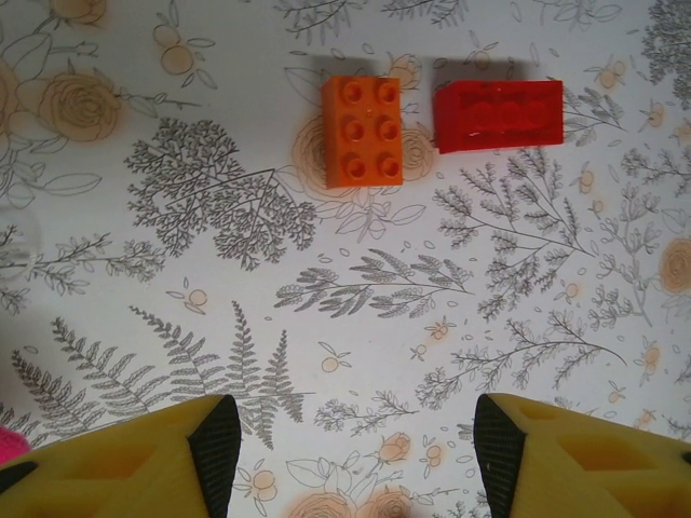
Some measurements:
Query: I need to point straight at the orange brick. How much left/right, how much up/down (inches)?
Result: right 0.1 in and up 2.0 in
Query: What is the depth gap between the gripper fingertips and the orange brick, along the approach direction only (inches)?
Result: 4.9 in
